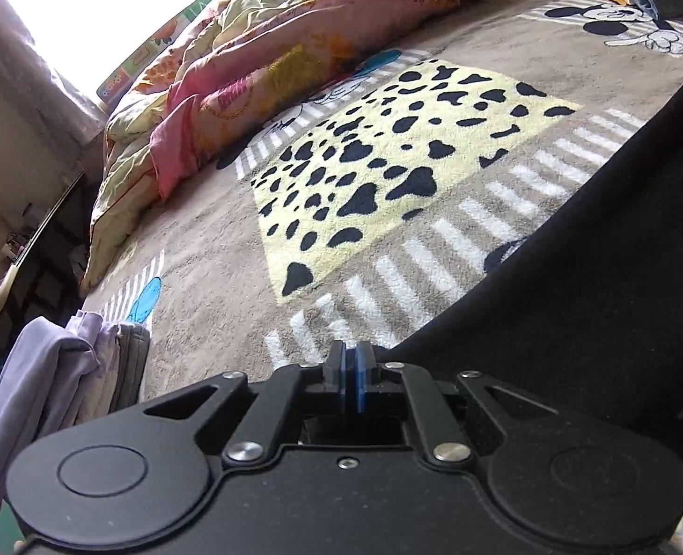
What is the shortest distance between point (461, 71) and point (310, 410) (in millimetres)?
401

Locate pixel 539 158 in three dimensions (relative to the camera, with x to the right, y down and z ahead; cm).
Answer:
(14.2, -8.4, 21.0)

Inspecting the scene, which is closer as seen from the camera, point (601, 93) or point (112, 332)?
point (601, 93)

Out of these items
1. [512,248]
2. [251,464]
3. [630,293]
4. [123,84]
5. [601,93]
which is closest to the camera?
[251,464]

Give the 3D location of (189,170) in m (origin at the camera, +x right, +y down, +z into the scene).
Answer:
(-0.293, -0.205, 0.603)

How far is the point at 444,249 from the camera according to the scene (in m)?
0.21

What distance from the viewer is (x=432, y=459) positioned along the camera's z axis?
0.06 m

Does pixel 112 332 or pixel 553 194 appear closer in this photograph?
pixel 553 194

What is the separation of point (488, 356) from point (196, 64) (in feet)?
2.47

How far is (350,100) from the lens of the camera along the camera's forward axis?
1.428 ft

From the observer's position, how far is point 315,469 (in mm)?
57

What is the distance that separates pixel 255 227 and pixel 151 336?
17.7cm

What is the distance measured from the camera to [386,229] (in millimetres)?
251

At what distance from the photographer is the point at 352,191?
29.9 cm

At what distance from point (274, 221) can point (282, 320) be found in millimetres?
134

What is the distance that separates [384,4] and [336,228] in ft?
1.56

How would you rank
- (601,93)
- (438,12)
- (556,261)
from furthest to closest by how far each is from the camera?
(438,12) > (601,93) > (556,261)

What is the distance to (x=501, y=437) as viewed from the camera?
0.06 meters

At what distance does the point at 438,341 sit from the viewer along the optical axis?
15.2 cm

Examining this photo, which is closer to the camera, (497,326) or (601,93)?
(497,326)

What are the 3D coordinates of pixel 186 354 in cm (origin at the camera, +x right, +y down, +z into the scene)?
(-14.5, 7.3, 29.7)

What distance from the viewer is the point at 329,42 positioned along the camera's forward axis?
0.50 metres

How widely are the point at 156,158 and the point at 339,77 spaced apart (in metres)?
0.37
